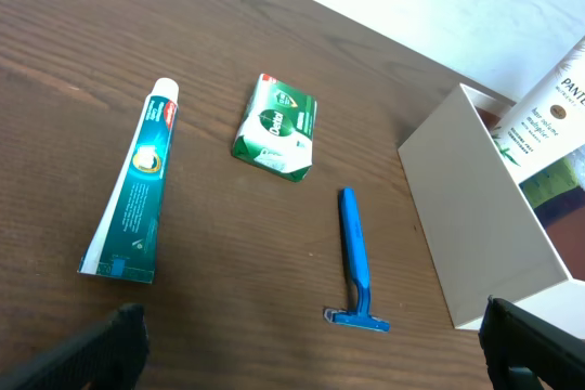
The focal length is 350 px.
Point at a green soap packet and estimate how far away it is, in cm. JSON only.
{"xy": [274, 139], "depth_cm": 25.5}
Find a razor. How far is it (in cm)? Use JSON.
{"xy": [355, 319], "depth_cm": 21.7}
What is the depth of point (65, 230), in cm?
18.1
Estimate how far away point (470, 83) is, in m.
0.630
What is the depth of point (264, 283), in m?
0.215
